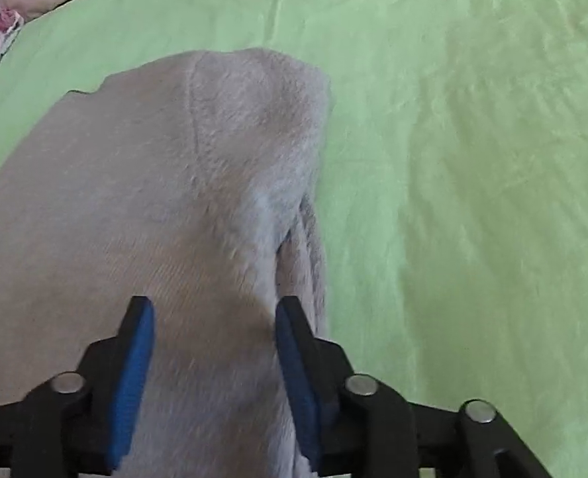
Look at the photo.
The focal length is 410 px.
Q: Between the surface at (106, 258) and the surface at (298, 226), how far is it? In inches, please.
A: About 3.4 inches, straight-line.
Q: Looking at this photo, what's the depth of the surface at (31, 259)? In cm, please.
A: The camera is 17.2 centimeters from the surface at (31, 259).
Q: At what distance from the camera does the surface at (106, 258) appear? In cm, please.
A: About 16.6 centimeters from the camera.
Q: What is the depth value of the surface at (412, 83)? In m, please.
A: Somewhere near 0.260 meters.
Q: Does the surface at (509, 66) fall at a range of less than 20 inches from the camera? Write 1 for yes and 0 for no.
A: 1
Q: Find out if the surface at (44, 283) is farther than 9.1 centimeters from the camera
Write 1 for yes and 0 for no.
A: 1
